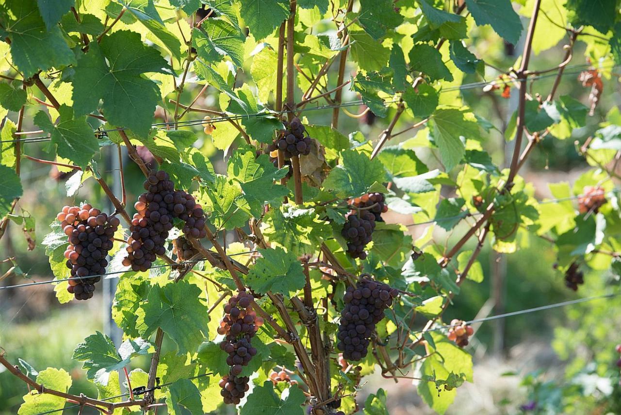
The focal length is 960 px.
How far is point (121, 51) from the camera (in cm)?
128.0
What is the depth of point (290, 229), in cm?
146.5
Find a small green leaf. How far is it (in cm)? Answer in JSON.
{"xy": [177, 314], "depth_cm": 136.7}
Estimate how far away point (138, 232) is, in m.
1.33
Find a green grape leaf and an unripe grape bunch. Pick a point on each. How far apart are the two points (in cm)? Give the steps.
Green grape leaf: pixel (120, 80), depth ≈ 127.5 cm
Unripe grape bunch: pixel (237, 345), depth ≈ 139.4 cm
Difference in the image plane ≈ 39.8 cm
Depth difference = 139.4 - 127.5 = 11.9 cm
Straight-line distance = √(difference in the image plane² + depth difference²) = √(39.8² + 11.9²) = 41.5 cm
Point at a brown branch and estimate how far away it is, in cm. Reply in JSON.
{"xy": [388, 130], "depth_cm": 169.4}
